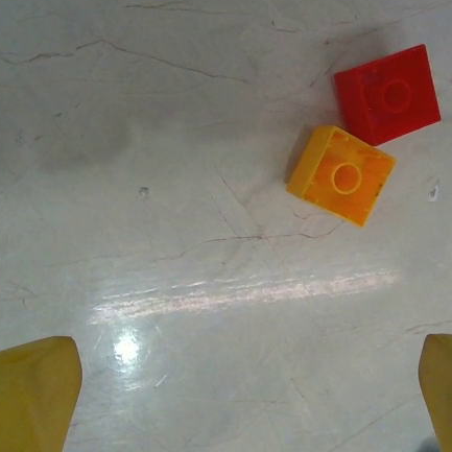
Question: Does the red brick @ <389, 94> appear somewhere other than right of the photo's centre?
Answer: no

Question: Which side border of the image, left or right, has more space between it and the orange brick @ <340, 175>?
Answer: left

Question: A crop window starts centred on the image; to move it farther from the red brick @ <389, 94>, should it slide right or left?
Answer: left

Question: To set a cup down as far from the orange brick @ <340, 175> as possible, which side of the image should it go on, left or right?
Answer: left

